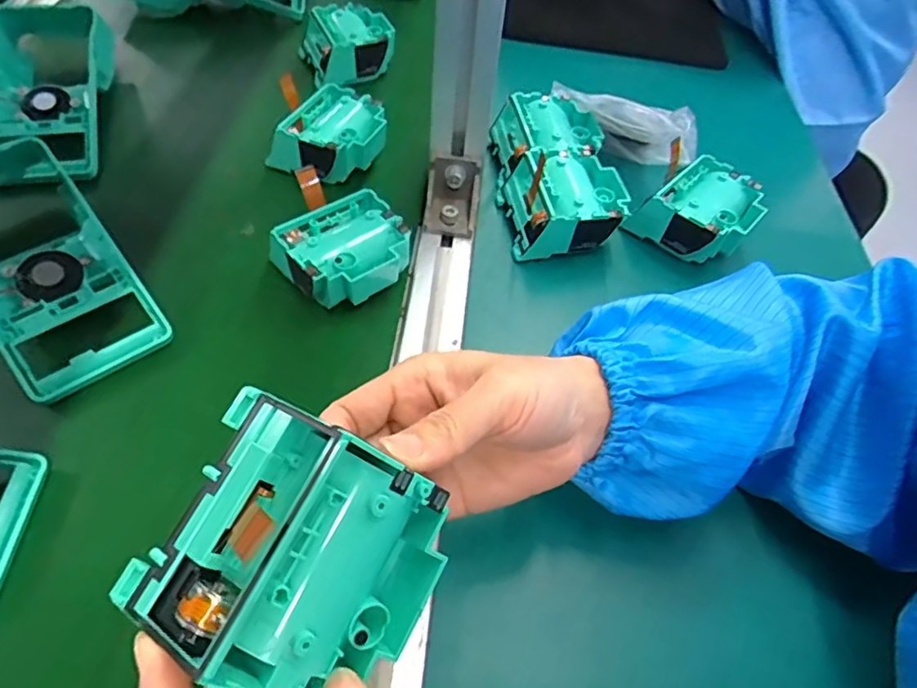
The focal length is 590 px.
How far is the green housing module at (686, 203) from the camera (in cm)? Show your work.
Opposite edges: (620, 227), (768, 210)
True size ≈ 10.7 cm
Apparent size = √((768 − 620)² + (227 − 210)²) = 149 px
Depth = focal length × true size / apparent size = 590 × 10.7 / 149 = 42.4 cm
